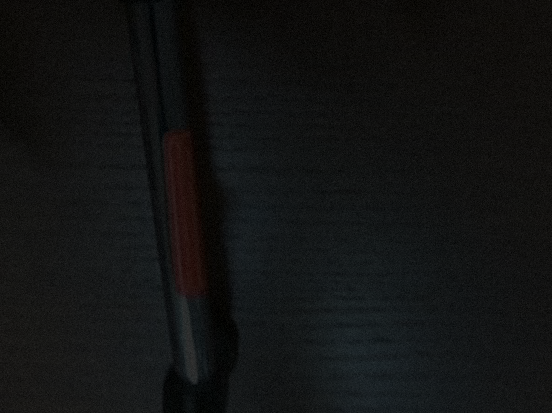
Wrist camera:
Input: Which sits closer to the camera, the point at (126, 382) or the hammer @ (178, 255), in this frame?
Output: The hammer @ (178, 255).
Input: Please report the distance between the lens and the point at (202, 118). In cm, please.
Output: Roughly 14.3 centimetres.
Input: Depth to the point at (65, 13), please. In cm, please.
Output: Roughly 13.1 centimetres.
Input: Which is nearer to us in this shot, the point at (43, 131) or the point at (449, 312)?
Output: The point at (43, 131).
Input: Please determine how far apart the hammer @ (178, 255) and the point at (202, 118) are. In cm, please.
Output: Roughly 3.7 centimetres.
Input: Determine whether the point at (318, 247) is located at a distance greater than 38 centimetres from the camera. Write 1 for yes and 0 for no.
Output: 0
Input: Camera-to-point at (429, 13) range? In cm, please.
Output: Roughly 13.6 centimetres.
